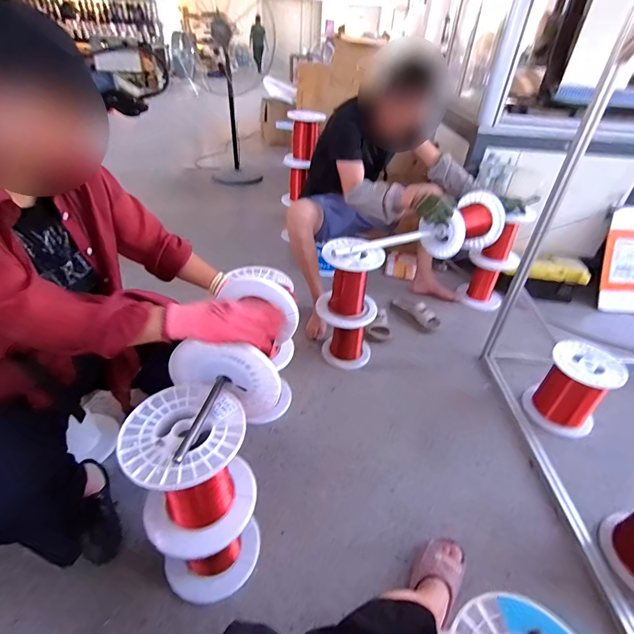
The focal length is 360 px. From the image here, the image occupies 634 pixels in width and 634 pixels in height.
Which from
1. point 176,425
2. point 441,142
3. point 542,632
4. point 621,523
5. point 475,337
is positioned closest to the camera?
point 542,632

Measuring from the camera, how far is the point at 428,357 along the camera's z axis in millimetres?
1389

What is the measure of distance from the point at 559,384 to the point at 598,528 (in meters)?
0.399

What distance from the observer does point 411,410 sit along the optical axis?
1.217m

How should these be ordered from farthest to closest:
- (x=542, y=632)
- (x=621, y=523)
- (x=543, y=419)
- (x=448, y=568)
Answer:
(x=543, y=419), (x=621, y=523), (x=448, y=568), (x=542, y=632)

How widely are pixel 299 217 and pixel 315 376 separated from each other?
588 mm

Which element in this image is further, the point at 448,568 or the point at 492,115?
the point at 492,115

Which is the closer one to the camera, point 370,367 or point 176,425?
point 176,425

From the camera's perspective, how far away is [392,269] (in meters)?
1.862

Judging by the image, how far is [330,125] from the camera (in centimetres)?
149.3

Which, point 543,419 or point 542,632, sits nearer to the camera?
point 542,632

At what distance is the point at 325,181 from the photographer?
1561 millimetres

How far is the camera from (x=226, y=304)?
0.596 meters

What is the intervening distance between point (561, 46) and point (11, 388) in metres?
2.296

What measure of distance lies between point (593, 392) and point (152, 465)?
1199 mm

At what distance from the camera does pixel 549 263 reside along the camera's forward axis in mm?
1659

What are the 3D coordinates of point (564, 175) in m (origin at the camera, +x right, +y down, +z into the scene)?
(0.689, -0.393, 1.003)

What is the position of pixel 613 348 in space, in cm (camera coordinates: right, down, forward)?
(122.0, 12.9, 148.5)

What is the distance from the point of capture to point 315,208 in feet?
4.477

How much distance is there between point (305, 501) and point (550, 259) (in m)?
1.528

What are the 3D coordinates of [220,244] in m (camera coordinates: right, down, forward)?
(-0.614, -0.463, 2.304)

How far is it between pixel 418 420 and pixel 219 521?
0.719 metres

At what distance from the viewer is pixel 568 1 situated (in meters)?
1.475
